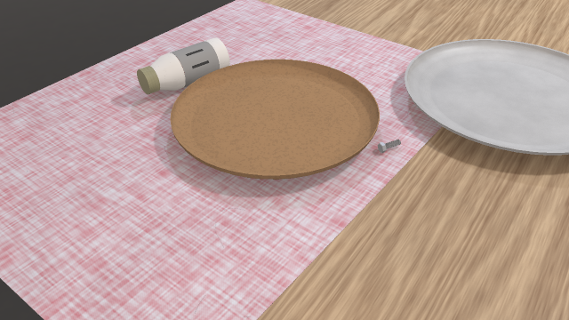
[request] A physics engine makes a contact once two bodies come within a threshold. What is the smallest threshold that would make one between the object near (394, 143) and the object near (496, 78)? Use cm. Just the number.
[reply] 4.3
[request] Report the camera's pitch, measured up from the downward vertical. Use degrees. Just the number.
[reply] 51
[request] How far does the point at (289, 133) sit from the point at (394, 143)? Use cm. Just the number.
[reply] 10.7
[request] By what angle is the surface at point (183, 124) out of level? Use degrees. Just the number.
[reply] 23
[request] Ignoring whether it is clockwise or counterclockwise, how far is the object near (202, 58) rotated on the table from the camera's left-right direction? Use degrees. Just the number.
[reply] 39
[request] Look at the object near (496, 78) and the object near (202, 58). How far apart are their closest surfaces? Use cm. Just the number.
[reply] 20.7
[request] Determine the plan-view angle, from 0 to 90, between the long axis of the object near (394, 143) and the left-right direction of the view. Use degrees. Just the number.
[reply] 26
